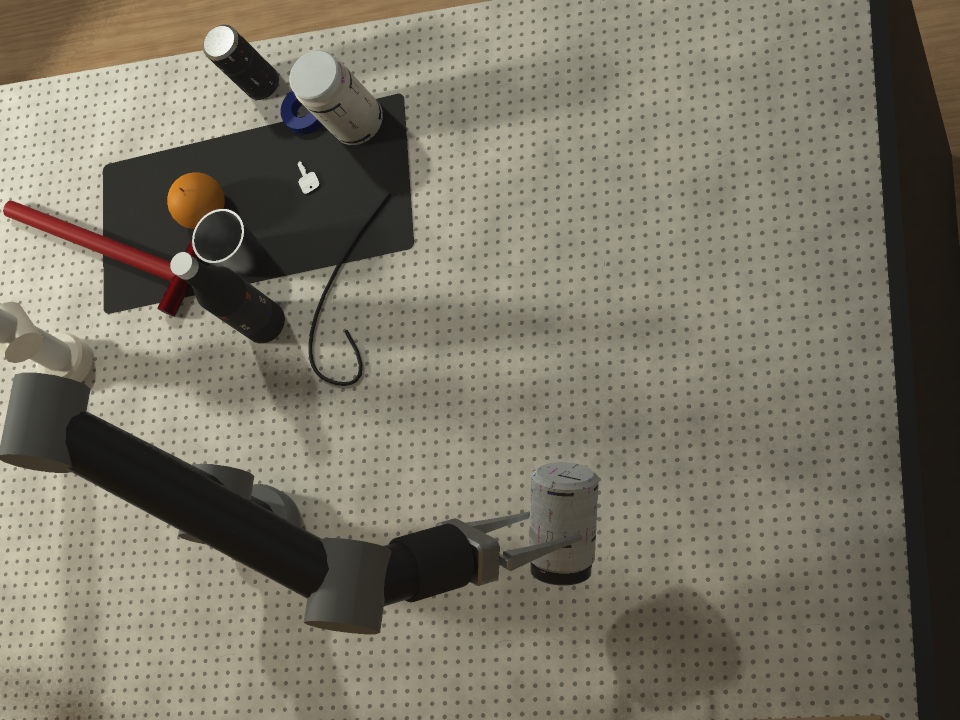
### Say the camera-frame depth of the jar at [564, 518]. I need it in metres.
About 2.01 m

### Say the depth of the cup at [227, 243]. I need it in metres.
About 2.45 m

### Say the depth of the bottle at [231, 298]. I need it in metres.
About 2.28 m

